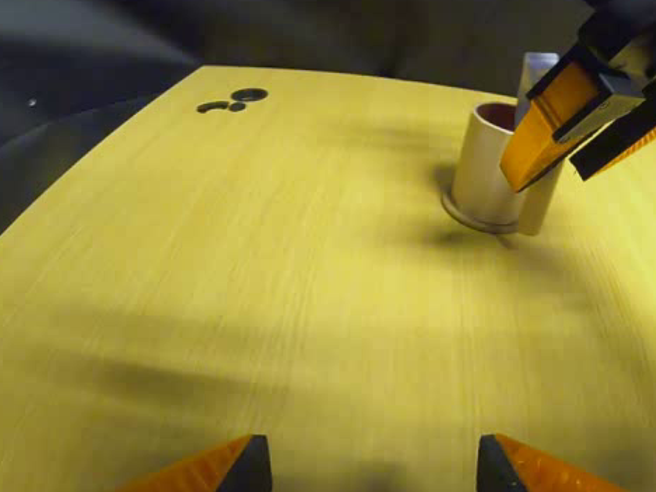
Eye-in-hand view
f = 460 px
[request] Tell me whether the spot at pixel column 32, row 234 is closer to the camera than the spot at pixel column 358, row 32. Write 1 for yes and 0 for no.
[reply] 1
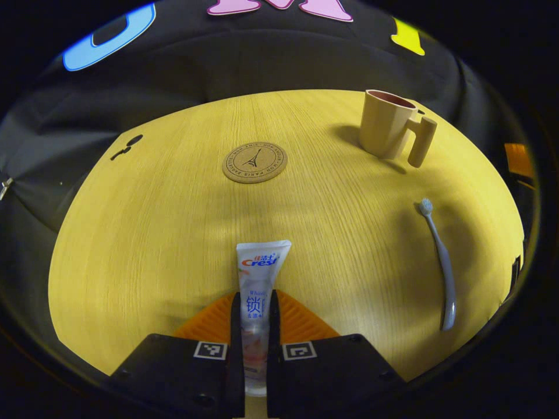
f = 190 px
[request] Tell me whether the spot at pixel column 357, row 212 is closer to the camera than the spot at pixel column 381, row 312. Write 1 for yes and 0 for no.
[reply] 0
